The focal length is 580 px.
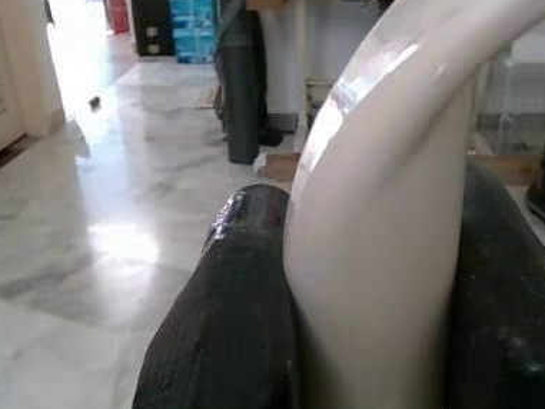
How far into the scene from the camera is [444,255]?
0.205ft

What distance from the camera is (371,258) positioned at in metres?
0.060

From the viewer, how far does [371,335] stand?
64 millimetres

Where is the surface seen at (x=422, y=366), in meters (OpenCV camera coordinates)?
(0.018, 0.019, 0.068)

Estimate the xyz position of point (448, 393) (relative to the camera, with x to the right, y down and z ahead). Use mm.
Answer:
(21, 23, 69)

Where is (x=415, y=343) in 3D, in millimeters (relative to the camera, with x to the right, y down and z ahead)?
(16, 16, 65)

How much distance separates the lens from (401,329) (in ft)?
0.209

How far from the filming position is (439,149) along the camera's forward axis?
0.059m

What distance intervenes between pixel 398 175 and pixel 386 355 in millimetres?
21

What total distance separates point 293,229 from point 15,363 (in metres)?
1.302

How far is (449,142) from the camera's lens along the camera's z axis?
0.196ft

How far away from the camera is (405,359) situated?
66 millimetres

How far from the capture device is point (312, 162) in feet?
0.197

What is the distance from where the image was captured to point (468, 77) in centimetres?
5.9
